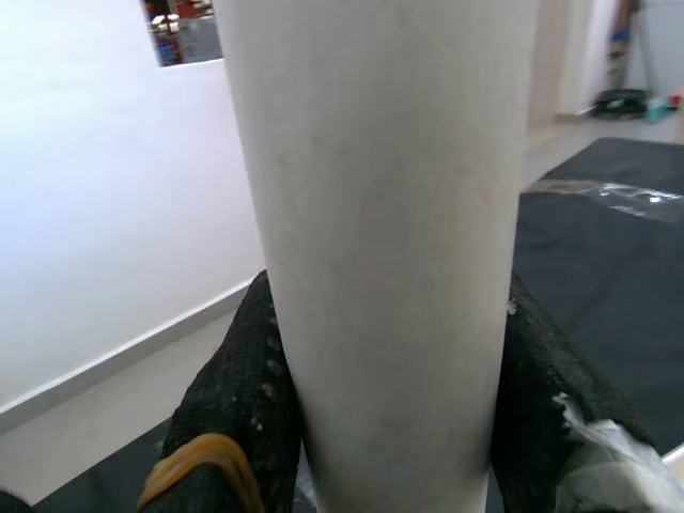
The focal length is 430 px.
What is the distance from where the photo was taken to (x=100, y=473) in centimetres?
26.0

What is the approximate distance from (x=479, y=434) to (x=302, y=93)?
5.5 cm

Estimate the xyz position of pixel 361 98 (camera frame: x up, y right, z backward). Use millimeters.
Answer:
(17, 2, -50)

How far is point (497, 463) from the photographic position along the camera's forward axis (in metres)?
0.070

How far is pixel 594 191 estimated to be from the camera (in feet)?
1.777

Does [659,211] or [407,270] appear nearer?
[407,270]

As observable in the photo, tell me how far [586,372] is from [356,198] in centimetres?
4.0

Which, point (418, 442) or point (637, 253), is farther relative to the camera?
point (637, 253)

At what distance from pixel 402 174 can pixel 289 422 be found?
0.040 metres

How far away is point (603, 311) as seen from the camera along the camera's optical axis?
34.8 centimetres

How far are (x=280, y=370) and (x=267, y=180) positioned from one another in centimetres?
2.8

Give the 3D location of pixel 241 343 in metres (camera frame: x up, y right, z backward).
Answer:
(-0.015, -0.016, -0.065)

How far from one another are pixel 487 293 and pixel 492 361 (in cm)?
1.1

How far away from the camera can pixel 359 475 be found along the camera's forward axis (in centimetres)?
6.4

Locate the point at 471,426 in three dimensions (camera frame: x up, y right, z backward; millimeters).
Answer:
(-26, 19, -62)

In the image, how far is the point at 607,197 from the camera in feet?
1.721

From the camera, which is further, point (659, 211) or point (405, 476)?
point (659, 211)

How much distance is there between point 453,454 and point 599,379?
23 mm

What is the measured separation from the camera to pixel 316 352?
5.7 cm

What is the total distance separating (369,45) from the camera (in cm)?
4.8

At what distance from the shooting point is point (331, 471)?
67mm
